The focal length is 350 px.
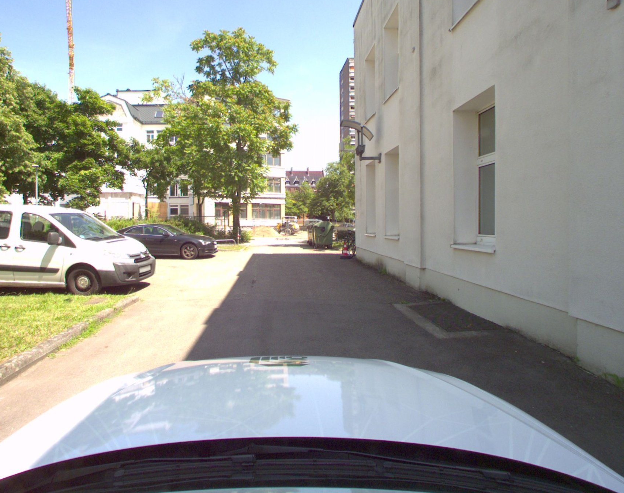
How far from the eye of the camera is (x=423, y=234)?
24.5 feet

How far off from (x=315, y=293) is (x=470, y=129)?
4.10 m

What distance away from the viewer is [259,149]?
72.0 ft

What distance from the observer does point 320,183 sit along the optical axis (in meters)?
65.3

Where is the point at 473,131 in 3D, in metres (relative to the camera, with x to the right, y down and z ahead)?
(2.72, -1.95, 6.29)

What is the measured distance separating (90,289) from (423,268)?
6.74m

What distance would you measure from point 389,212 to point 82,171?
61.8 feet

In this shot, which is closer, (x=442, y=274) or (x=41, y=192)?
(x=442, y=274)

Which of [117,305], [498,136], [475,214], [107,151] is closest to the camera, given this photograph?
[498,136]

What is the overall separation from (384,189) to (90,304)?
760 centimetres

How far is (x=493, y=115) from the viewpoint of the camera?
199 inches

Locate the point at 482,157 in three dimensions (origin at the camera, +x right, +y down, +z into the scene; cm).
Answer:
(277, -147, 609)

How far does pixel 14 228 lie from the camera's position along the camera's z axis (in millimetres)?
6635

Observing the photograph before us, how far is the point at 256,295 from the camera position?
713 cm

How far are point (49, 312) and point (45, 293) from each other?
5.75 ft

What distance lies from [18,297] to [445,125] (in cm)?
831

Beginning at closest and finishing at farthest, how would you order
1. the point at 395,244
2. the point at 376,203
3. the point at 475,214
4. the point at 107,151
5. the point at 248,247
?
1. the point at 475,214
2. the point at 395,244
3. the point at 376,203
4. the point at 248,247
5. the point at 107,151

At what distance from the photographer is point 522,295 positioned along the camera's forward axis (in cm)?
471

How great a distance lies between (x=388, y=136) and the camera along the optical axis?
9452 millimetres

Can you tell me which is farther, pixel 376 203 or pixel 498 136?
pixel 376 203

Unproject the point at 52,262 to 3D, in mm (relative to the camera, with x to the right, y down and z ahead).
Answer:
(-5229, 327, 6660)

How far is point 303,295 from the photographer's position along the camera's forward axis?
7043 mm

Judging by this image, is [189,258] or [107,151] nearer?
[189,258]
